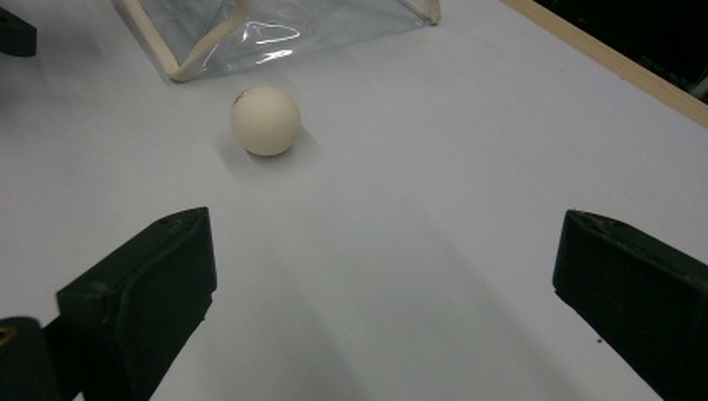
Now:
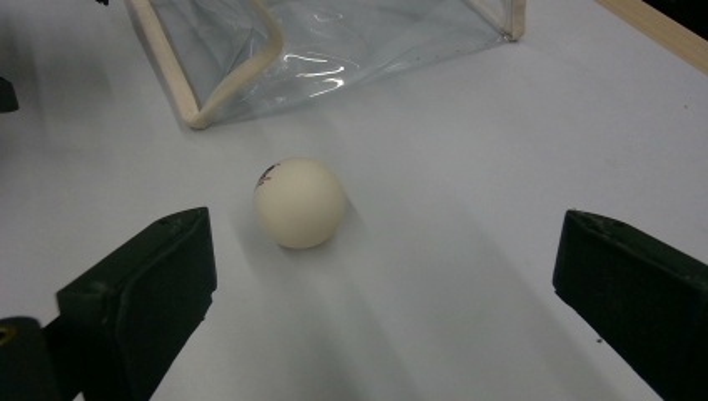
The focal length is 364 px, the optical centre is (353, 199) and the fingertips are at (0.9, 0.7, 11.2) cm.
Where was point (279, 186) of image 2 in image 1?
[251, 103]
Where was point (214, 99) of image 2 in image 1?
[193, 55]
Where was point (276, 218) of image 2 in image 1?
[247, 129]
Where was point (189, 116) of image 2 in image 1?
[171, 70]
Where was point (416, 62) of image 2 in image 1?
[356, 37]
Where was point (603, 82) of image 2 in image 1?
[503, 54]
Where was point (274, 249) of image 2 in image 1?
[246, 159]
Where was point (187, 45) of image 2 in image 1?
[164, 22]
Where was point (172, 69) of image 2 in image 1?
[154, 37]
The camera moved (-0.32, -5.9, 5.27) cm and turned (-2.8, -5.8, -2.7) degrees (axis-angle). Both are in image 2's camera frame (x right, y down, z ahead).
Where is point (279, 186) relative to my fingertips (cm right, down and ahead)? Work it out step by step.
In image 1: (251, 103)
Lens distortion: small
With the camera's turn undone = (251, 103) rotated by (2.8, 5.8, 2.7) degrees = (294, 82)
Shift in y = 82 - 186 = -104 px
Pixels from centre = 82 - 199 = -117 px
Depth = (focal length × move down - pixels from centre × move ahead) / shift = (364 × (-5.9) - (-117) × 5.27) / (-104) = (-2147.6 - (-616.59)) / (-104) = -1531.01 / (-104) = 14.7 cm
Right of the camera = (x - centre x) × depth / focal length = (279 - 353) × 14.7 / 364 = -3.0 cm
Down from the camera = (y - centre y) × depth / focal length = (186 - 199) × 14.7 / 364 = -0.5 cm
From the fingertips = (right, down, depth) - fingertips = (-3.0, -0.5, 14.7) - (0.9, 0.7, 11.2) = (-3.9, -1.2, 3.5) cm
If I closed now, would that point be between the fingertips? no
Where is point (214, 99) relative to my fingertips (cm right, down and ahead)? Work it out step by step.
In image 1: (193, 55)
Lens distortion: small
With the camera's turn undone = (193, 55) rotated by (2.8, 5.8, 2.7) degrees = (240, 33)
Shift in y = 33 - 99 = -66 px
Pixels from centre = 33 - 199 = -166 px
Depth = (focal length × move down - pixels from centre × move ahead) / shift = (364 × (-5.9) - (-166) × 5.27) / (-66) = (-2147.6 - (-874.82)) / (-66) = -1272.78 / (-66) = 19.3 cm
Right of the camera = (x - centre x) × depth / focal length = (214 - 353) × 19.3 / 364 = -7.4 cm
Down from the camera = (y - centre y) × depth / focal length = (99 - 199) × 19.3 / 364 = -5.3 cm
From the fingertips = (right, down, depth) - fingertips = (-7.4, -5.3, 19.3) - (0.9, 0.7, 11.2) = (-8.3, -6.0, 8.1) cm
If I closed now, would that point be between the fingertips? no
